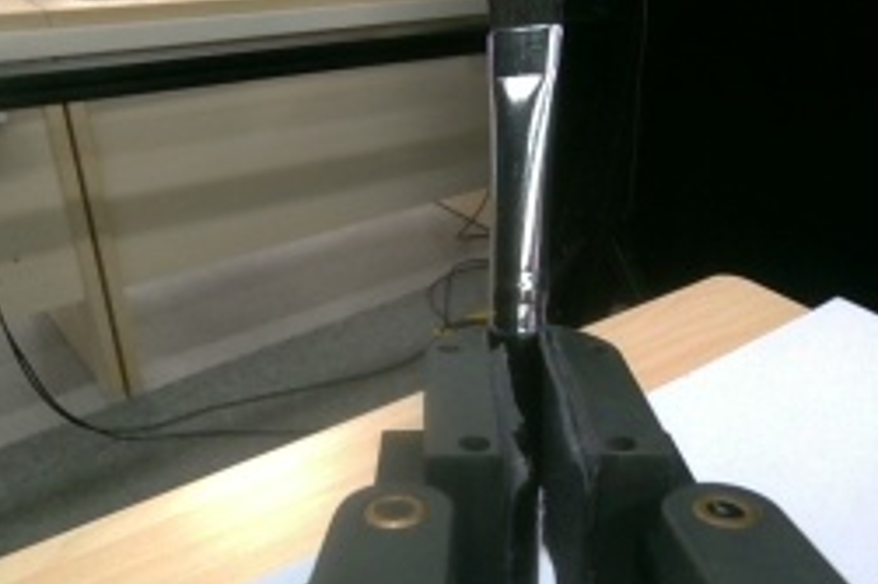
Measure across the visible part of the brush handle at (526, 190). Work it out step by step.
Physical size ≈ 3.9 cm
Opposite edges: (526, 29), (526, 337)
Size in the image = 337 - 29 = 308 px
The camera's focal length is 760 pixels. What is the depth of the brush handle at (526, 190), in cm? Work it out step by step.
Depth = focal length × physical size / size in the image = 760 × 3.9 / 308 = 9.6 cm
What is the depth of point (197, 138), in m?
1.406
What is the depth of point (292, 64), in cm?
101.9
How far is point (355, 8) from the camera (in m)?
1.425
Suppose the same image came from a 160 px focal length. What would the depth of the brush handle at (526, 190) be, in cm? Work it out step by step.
Depth = focal length × physical size / size in the image = 160 × 3.9 / 308 = 2.0 cm
